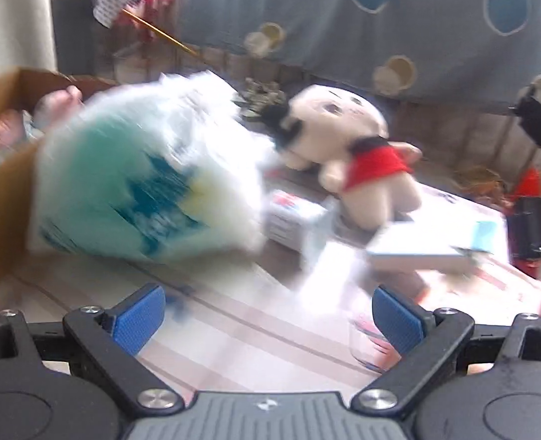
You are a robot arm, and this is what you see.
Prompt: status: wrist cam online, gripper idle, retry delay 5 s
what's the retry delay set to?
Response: 5 s

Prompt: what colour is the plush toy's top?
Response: red

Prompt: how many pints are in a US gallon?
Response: There are 8 US pints in a US gallon.

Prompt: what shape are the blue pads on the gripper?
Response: rounded oblong

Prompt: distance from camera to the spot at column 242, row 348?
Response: 31.3 cm.

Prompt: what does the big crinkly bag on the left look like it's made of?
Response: thin plastic

